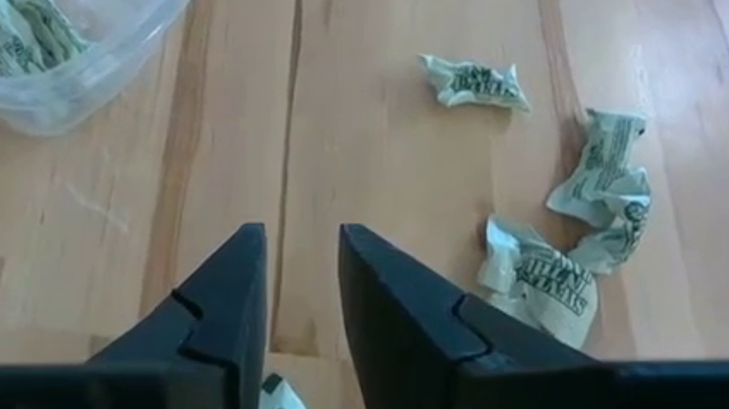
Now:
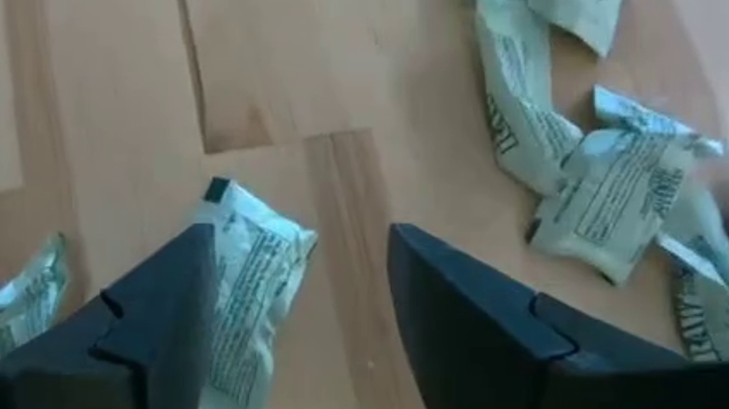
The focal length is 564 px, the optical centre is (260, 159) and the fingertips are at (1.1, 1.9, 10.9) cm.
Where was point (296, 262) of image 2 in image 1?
out of view
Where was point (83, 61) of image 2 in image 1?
[201, 252]
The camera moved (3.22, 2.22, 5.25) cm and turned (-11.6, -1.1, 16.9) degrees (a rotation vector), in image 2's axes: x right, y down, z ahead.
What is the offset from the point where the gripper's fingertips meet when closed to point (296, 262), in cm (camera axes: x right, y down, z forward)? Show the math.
Same point in image 1: out of view, so can't triangulate
Estimated depth ≈ 13.0 cm
Right of the camera = (x − centre x) × depth ÷ focal length = (296 − 260) × 13.0 ÷ 564 = 0.8 cm
Down from the camera = (y − centre y) × depth ÷ focal length = (262 − 159) × 13.0 ÷ 564 = 2.4 cm
Offset = (right, down, depth) − fingertips = (0.8, 2.4, 13.0) − (1.1, 1.9, 10.9) = (-0.3, 0.5, 2.1) cm
Would closing now pinch that exact spot? no
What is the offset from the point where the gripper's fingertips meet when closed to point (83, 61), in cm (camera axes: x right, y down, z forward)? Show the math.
Same point in image 1: (201, 252)
Lens distortion: small
With the camera's turn undone = (201, 252) rotated by (11.6, 1.1, -16.9) degrees = (225, 150)
Shift in x = 225 − 83 = 142 px
Pixels from centre = 225 − 260 = -35 px
Depth = (focal length × move right − pixels from centre × move ahead) ÷ shift = (564 × 3.22 − (-35) × 5.25) ÷ 142 = (1816.08 − (-183.75)) ÷ 142 = 1999.83 ÷ 142 = 14.1 cm
Right of the camera = (x − centre x) × depth ÷ focal length = (83 − 260) × 14.1 ÷ 564 = -4.4 cm
Down from the camera = (y − centre y) × depth ÷ focal length = (61 − 159) × 14.1 ÷ 564 = -2.4 cm
Offset = (right, down, depth) − fingertips = (-4.4, -2.4, 14.1) − (1.1, 1.9, 10.9) = (-5.5, -4.3, 3.2) cm
Would closing now pinch that exact spot? no
